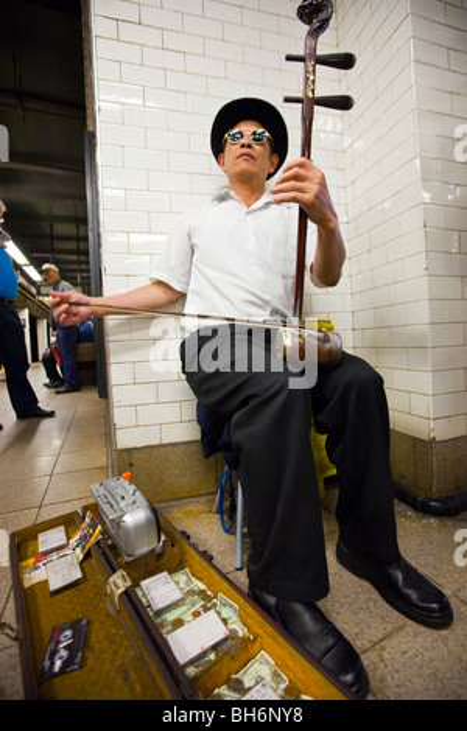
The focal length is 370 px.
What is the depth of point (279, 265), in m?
1.07
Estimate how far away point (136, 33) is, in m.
1.25
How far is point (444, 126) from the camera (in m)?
1.18
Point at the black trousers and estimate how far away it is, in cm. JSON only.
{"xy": [293, 456], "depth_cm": 70.0}
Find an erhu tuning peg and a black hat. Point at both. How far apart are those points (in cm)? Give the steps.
Erhu tuning peg: pixel (329, 59), depth ≈ 88.5 cm
Black hat: pixel (249, 114), depth ≈ 114.4 cm
Difference in the image plane ≈ 18.6 cm
Depth difference = 114.4 - 88.5 = 25.9 cm
Straight-line distance = sqrt(difference in the image plane^2 + depth difference^2) = sqrt(18.6^2 + 25.9^2) = 31.9 cm
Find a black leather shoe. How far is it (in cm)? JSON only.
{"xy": [316, 638], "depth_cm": 65.9}
